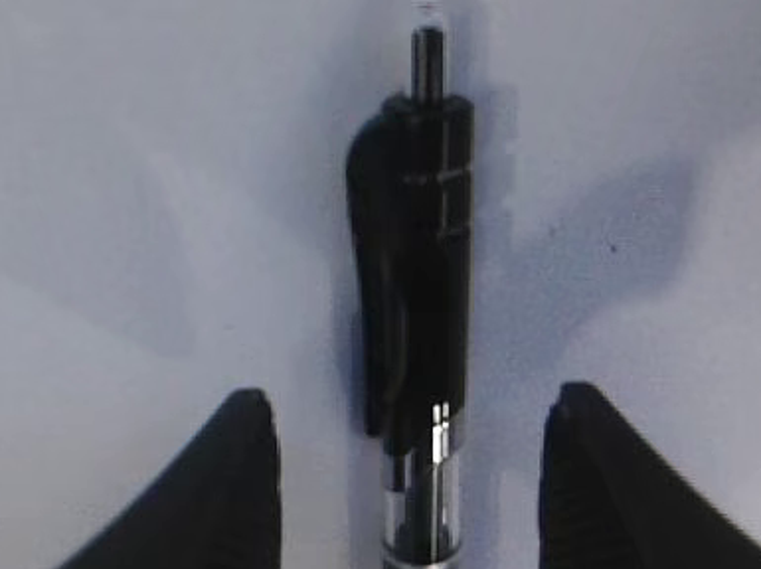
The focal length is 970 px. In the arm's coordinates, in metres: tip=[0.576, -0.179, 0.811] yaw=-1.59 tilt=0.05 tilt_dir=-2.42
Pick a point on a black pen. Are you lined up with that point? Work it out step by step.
Black pen: pixel (422, 251)
Going straight down, the gripper lands at: (402, 380)
Gap right in the image ≈ 0.003 m
Gap up in the image ≈ 0.019 m
Image right, in the arm's axes = (cos(yaw), sin(yaw)) = (cos(-1.59), sin(-1.59)) = (-0.019, -1.000)
Image up, in the arm's axes = (-sin(yaw), cos(yaw)) = (1.000, -0.019)
Move = gap right × image right + gap up × image up = 0.003 × (-0.019, -1.000) + 0.019 × (1.000, -0.019) = (0.019, -0.003) m
Target = tip + move = (0.576, -0.179) + (0.019, -0.003) = (0.595, -0.182) m
Length of the move = √(0.019² + (-0.003)²) = 0.019 m
Lined up (within 0.02 m)? 0.019 < 0.02, so yes
